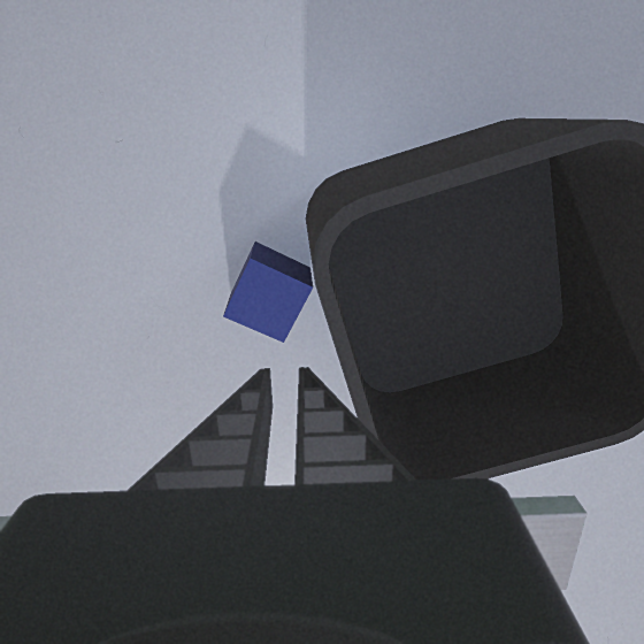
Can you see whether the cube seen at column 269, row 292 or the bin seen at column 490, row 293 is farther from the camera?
the bin

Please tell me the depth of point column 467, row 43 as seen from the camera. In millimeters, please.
Looks like 213 millimeters.

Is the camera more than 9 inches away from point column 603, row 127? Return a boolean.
False

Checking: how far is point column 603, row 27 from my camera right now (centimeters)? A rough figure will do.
Depth: 21 centimeters.

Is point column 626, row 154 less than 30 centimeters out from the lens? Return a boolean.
True

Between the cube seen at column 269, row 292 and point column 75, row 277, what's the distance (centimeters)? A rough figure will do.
Estimated: 11 centimeters.

